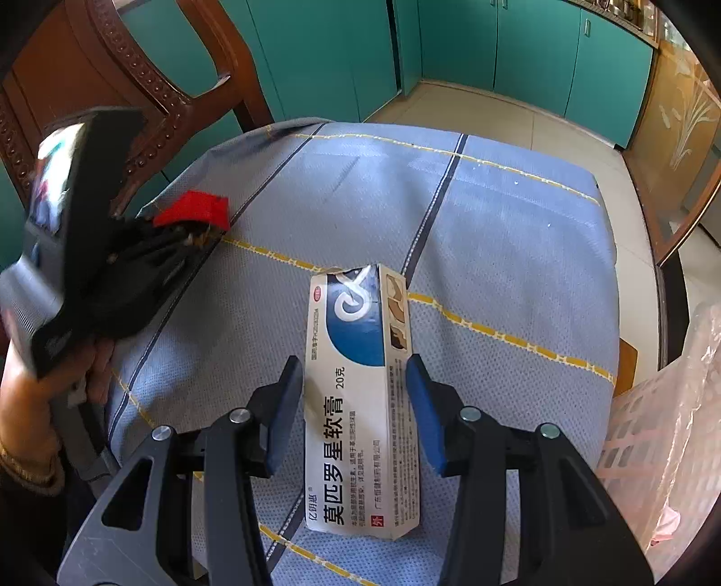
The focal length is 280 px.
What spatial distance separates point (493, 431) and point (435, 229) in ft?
0.473

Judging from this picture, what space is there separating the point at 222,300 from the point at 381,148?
197mm

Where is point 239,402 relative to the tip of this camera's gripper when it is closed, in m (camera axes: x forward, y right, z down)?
(0.016, -0.071, 0.029)

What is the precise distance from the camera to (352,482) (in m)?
0.089

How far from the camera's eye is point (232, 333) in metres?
0.170

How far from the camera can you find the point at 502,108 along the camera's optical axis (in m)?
1.064

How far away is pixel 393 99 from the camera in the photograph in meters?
1.109

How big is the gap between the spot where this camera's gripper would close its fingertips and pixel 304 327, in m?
0.049

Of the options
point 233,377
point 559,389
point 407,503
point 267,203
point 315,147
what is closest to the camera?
point 407,503

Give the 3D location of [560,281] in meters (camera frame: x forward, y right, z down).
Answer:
(0.145, 0.133, -0.008)

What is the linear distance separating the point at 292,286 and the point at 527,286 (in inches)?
5.95

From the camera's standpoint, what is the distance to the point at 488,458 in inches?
2.23

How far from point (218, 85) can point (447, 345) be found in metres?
0.347

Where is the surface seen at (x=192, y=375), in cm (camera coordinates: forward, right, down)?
(15.9, -11.3, 5.6)

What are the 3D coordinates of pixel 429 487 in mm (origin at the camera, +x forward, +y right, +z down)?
(106, 35, 94)

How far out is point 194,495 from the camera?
0.115m

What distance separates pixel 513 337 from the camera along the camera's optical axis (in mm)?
136

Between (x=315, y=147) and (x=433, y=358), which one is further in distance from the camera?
(x=315, y=147)

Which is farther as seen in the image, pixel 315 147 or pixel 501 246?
pixel 315 147

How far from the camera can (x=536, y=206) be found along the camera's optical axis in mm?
178

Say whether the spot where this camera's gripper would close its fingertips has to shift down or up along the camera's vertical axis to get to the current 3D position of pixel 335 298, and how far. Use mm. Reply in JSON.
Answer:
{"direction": "up", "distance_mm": 34}

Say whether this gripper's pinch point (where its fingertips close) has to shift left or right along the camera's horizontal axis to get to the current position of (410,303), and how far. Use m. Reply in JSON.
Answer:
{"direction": "right", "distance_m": 0.029}

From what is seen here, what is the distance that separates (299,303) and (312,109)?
0.820 meters

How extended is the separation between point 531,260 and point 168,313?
27.7 cm

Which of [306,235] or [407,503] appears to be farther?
[306,235]

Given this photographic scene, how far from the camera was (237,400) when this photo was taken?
0.146 metres

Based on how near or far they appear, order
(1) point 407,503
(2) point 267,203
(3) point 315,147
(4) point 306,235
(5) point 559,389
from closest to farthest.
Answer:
1. (1) point 407,503
2. (5) point 559,389
3. (4) point 306,235
4. (2) point 267,203
5. (3) point 315,147
